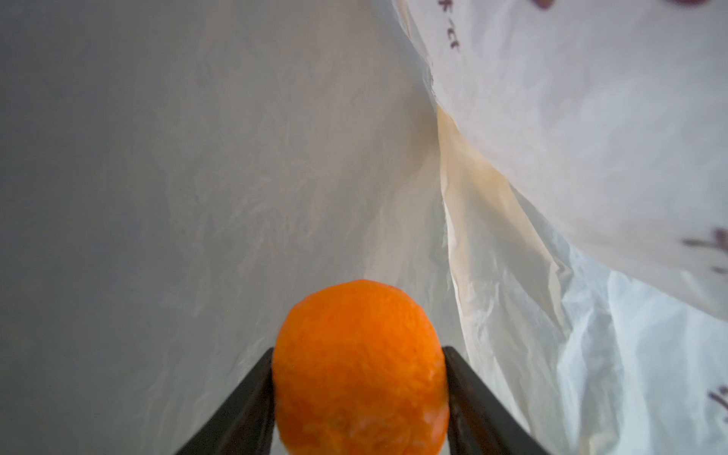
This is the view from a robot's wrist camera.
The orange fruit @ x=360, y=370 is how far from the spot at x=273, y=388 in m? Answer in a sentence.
The Euclidean distance from the spot at x=273, y=388 to the orange fruit @ x=360, y=370 measures 0.031 meters.
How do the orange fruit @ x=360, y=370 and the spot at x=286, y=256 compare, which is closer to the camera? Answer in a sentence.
Of the orange fruit @ x=360, y=370 and the spot at x=286, y=256, nearest the camera position is the orange fruit @ x=360, y=370.
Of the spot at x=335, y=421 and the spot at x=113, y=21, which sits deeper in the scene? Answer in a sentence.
Of the spot at x=335, y=421 and the spot at x=113, y=21, the more distant from the viewpoint is the spot at x=113, y=21.
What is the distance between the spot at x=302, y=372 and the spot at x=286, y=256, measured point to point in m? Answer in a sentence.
The segment joining the spot at x=302, y=372 and the spot at x=286, y=256 has a length of 0.103 meters.
